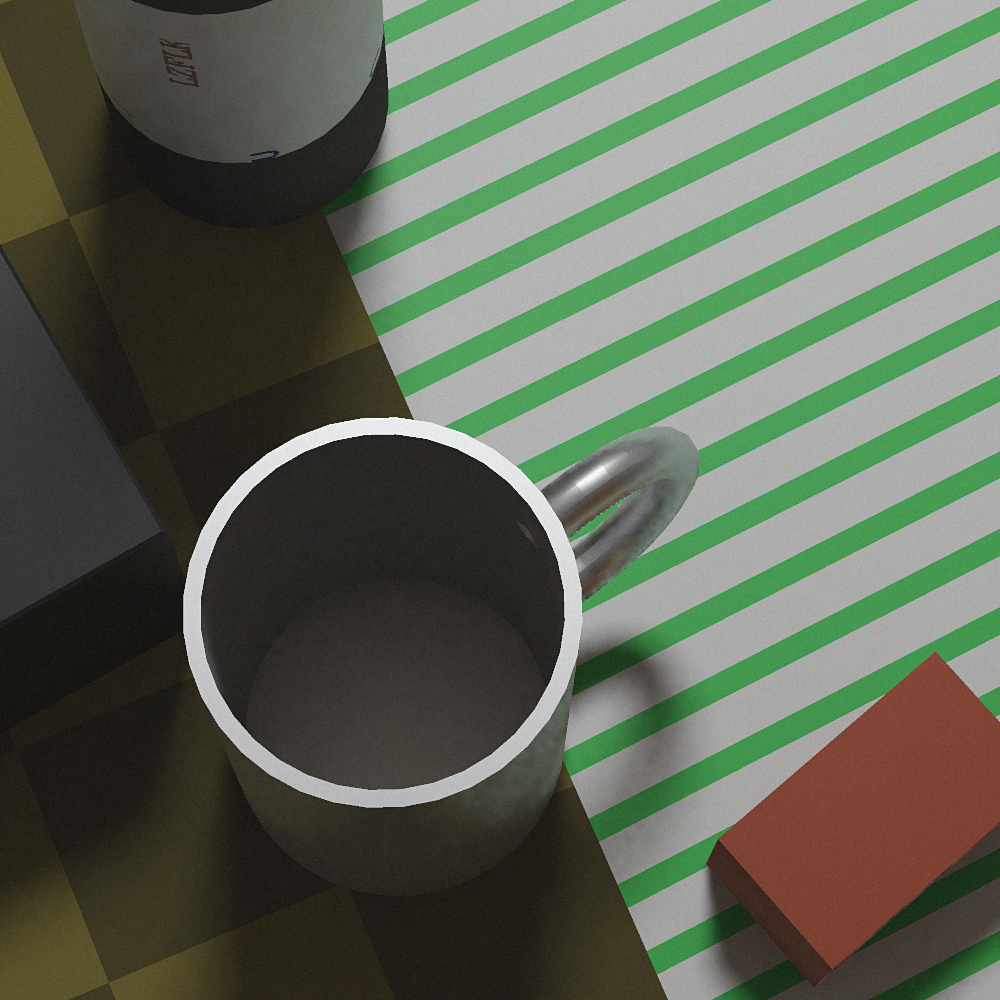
> What would you say the width of the mug located at (409,636) is?
roughly 6.9 cm
